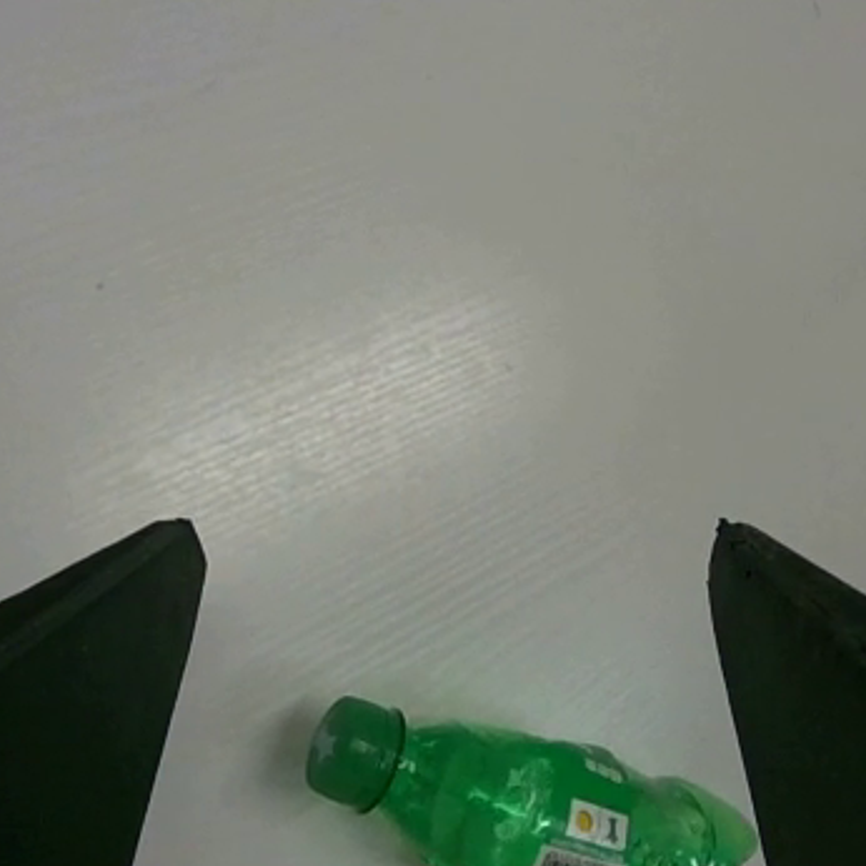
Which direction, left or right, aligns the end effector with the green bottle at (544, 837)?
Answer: Pretty sure it's right.
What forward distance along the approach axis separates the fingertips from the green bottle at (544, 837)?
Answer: Still 11 mm.
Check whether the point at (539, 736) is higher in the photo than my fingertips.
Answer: No.
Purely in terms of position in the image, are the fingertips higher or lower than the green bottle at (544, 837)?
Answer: The fingertips are higher in the image.
